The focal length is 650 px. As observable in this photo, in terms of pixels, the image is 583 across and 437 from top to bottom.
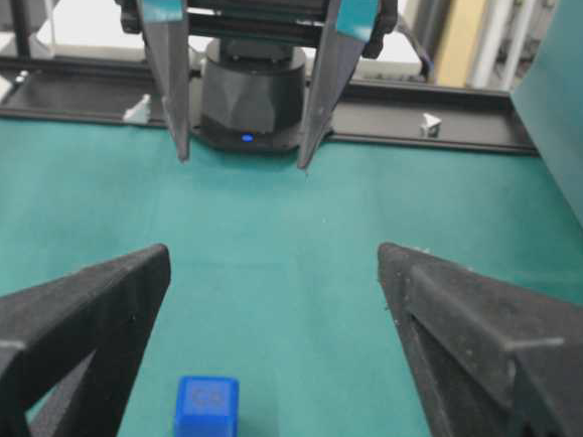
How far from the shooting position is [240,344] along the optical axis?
50.8 centimetres

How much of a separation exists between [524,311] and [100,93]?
0.779 m

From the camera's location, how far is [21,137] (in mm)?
701

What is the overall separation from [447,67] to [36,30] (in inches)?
50.25

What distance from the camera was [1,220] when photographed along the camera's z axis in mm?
584

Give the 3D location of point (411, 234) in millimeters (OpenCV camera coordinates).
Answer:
(119, 16, 655)

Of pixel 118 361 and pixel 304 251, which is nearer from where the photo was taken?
pixel 118 361

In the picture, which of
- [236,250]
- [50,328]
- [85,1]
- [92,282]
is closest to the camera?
[50,328]

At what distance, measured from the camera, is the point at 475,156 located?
2.590 ft

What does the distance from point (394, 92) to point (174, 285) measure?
18.09 inches

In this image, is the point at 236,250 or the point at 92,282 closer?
the point at 92,282

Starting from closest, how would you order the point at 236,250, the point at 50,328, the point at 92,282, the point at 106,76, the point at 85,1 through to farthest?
the point at 50,328, the point at 92,282, the point at 236,250, the point at 106,76, the point at 85,1

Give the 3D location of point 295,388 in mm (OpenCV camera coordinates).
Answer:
(3, 126, 483)

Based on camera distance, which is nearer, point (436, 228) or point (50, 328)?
point (50, 328)

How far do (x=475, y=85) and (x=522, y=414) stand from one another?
1.973 metres

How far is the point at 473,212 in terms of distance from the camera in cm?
69.5

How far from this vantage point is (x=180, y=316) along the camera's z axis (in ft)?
1.713

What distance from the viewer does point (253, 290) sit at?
1.842ft

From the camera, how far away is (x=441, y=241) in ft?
2.135

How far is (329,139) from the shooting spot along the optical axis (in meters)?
0.773

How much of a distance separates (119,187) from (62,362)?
1.877 feet

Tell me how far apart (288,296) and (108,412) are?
441mm

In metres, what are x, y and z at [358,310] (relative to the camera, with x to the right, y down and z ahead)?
(0.058, 0.079, 0.560)
